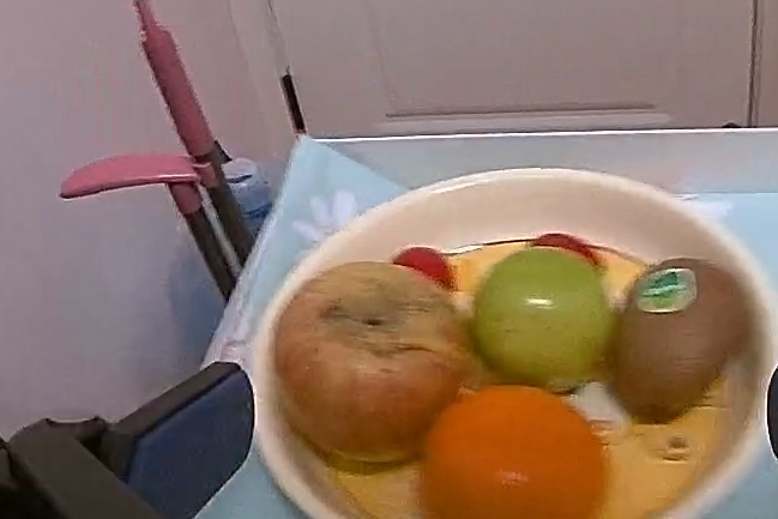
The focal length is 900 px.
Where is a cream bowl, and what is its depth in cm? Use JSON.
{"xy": [727, 264], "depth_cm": 35.3}
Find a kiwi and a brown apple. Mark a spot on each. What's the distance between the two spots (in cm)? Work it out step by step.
Kiwi: pixel (685, 336), depth: about 31.3 cm
Brown apple: pixel (369, 360), depth: about 28.5 cm
Gap across the image: about 10.8 cm
Depth gap = 31.3 - 28.5 = 2.8 cm
Distance = sqrt(gap across the image^2 + depth gap^2) = sqrt(10.8^2 + 2.8^2) = 11.2 cm
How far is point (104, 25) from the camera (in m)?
1.02
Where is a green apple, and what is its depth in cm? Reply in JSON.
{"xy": [541, 330], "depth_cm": 31.1}
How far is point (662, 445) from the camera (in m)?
0.32
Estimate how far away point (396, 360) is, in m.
0.29
